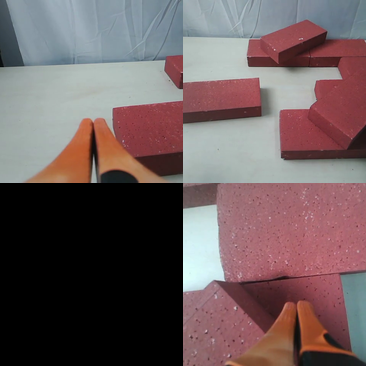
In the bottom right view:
<question>What forward advance puts the fingertips level with the flat brick at (x=306, y=291)? Give it in cm. Round it.</question>
<answer>7 centimetres.</answer>
<question>Quick one: lateral offset from the jaws to the flat brick at (x=306, y=291)? Give it in cm. Round it.</question>
<answer>Around 1 centimetre to the right.</answer>
